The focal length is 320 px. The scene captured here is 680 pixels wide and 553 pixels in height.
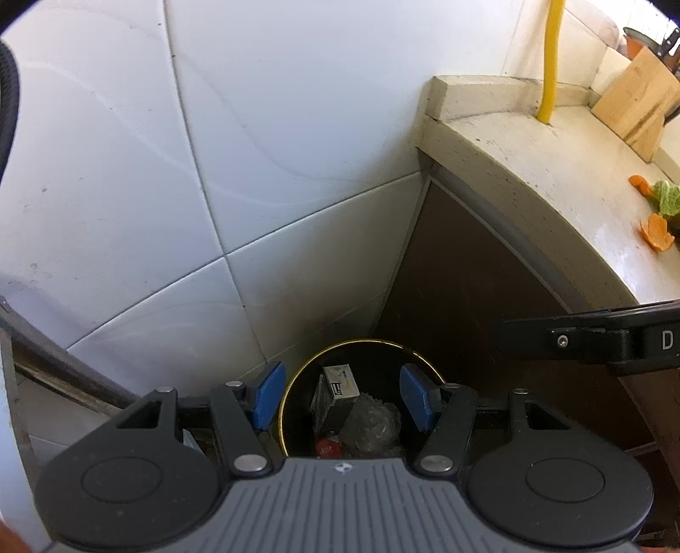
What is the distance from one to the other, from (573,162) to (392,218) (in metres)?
0.223

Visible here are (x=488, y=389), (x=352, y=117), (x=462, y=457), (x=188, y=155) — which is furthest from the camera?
(x=488, y=389)

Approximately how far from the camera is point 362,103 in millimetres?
205

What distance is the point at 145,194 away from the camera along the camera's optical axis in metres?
0.157

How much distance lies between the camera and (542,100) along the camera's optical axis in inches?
11.00

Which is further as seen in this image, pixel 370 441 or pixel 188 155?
pixel 370 441

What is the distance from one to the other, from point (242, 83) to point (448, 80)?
0.178m

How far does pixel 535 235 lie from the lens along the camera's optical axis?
222 mm

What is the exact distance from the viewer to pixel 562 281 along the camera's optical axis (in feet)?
0.760

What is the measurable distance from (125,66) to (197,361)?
310 millimetres

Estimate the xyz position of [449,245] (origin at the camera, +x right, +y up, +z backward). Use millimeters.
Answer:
(124, 56, -347)

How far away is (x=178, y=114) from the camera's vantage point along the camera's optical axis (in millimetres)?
134

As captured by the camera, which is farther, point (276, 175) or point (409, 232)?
point (409, 232)

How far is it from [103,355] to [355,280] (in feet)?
1.033

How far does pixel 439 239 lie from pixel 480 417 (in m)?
0.295

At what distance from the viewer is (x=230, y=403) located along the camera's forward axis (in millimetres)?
87

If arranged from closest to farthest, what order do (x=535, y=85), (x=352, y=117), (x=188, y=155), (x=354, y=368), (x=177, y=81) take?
(x=177, y=81) < (x=188, y=155) < (x=352, y=117) < (x=535, y=85) < (x=354, y=368)

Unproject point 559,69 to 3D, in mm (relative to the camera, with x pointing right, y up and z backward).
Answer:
(336, 348, -306)

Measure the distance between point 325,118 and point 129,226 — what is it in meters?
0.152

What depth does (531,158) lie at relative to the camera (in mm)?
234

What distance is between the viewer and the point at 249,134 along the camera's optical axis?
0.571 feet

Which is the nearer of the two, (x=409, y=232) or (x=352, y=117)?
(x=352, y=117)

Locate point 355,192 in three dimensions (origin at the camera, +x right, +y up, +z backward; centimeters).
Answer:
(1.3, 9.5, -28.5)
